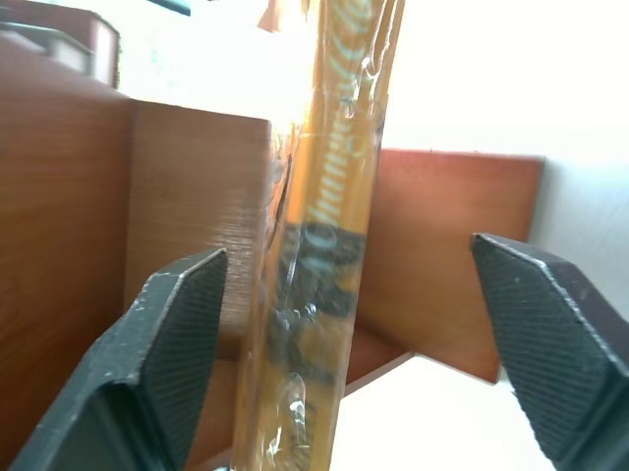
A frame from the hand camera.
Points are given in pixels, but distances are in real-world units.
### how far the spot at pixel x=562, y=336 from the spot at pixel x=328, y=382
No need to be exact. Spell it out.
fifty millimetres

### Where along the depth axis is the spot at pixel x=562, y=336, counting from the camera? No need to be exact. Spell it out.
sixty-seven millimetres

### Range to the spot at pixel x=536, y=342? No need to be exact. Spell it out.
seventy-four millimetres

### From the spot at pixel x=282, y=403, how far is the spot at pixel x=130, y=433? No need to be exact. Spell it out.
forty-six millimetres

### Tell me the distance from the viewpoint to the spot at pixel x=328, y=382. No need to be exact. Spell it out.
ninety-one millimetres

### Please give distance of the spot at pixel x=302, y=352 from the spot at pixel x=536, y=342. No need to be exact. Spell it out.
fifty-two millimetres

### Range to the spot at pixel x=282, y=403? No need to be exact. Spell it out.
one hundred one millimetres

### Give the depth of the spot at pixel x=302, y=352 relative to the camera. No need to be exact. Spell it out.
ninety-six millimetres

